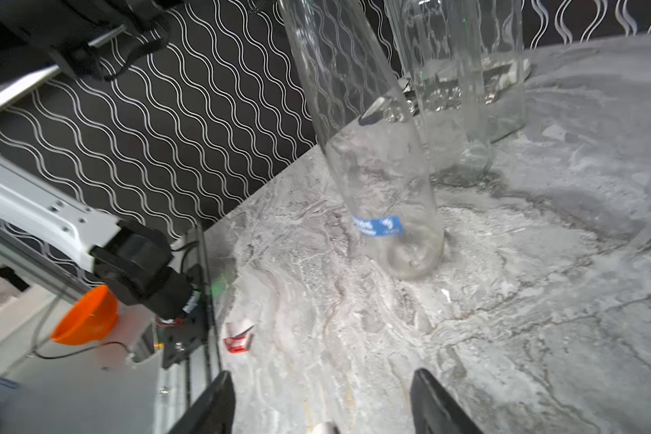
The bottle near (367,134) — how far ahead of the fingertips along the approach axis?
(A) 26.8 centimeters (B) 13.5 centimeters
(B)
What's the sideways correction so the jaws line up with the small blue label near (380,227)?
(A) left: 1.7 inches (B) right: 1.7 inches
(B)
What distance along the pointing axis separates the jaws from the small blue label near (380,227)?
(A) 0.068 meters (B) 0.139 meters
(B)
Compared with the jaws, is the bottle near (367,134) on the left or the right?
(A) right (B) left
(A)
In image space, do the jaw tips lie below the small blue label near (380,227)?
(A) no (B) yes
(B)
